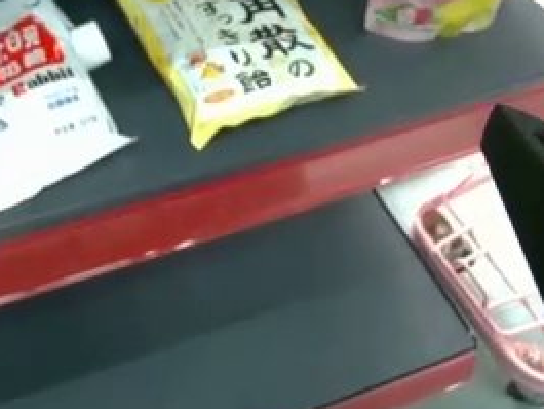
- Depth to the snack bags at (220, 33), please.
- about 0.478 m
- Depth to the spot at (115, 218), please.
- about 0.413 m
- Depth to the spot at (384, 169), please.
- about 0.494 m
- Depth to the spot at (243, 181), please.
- about 0.447 m
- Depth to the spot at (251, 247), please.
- about 0.858 m
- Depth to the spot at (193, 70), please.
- about 0.456 m
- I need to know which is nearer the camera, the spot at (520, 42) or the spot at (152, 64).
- the spot at (152, 64)
